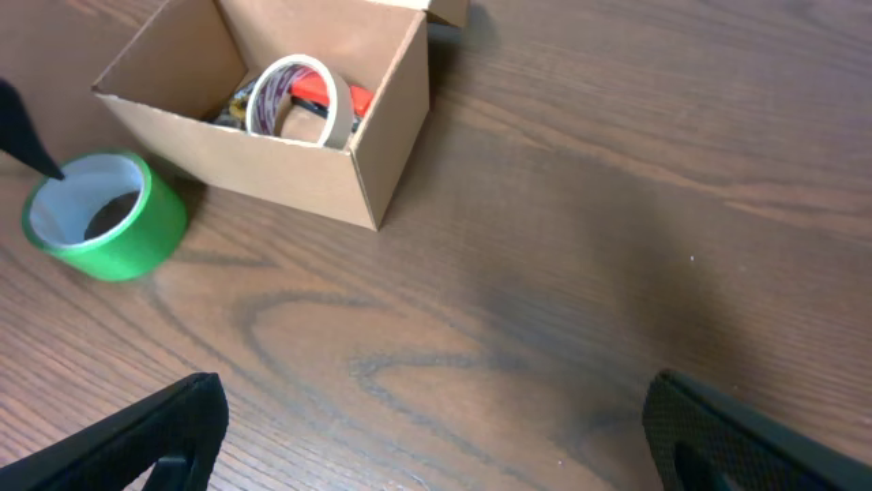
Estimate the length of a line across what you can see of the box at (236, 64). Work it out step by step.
True span: about 21.4 cm
Endpoints: (135, 37), (424, 116)
Span in pixels = sqrt((424 - 135)^2 + (116 - 37)^2) = 300 px
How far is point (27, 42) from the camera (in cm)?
46.3
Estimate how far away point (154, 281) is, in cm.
33.5
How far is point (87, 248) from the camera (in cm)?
29.9
